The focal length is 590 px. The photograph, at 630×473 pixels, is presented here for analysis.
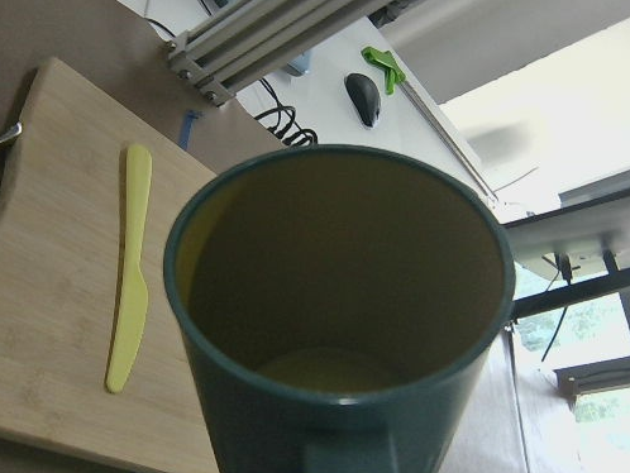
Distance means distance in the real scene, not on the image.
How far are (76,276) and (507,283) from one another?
292 millimetres

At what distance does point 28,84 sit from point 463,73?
7.246 ft

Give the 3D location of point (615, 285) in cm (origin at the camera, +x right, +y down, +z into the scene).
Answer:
(59.4, 9.6, 118.4)

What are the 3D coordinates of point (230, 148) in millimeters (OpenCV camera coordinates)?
(-80, -84, 556)

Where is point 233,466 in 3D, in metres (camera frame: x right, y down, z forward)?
(-0.020, 0.055, 0.142)

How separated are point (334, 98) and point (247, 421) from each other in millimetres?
974

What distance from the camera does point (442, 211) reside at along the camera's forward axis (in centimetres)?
15.5

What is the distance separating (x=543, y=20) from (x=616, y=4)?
0.25m

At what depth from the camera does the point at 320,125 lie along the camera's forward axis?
96.7 cm

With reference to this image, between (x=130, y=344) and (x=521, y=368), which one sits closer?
(x=130, y=344)

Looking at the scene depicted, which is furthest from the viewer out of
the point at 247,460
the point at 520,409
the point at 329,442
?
the point at 520,409

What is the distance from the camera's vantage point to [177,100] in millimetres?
513

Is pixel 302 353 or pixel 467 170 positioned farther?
pixel 467 170

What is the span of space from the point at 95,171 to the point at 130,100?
0.10 meters

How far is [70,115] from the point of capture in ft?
1.28

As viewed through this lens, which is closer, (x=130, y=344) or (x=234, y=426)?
(x=234, y=426)

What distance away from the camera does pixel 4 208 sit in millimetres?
331

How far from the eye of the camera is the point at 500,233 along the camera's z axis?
141 millimetres

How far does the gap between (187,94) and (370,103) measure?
0.65 m

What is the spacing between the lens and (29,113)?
1.198 ft

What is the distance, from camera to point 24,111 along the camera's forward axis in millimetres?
367

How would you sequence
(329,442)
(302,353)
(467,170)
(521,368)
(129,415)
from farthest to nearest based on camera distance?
(467,170) > (521,368) > (129,415) > (302,353) > (329,442)

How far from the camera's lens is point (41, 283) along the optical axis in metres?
0.34
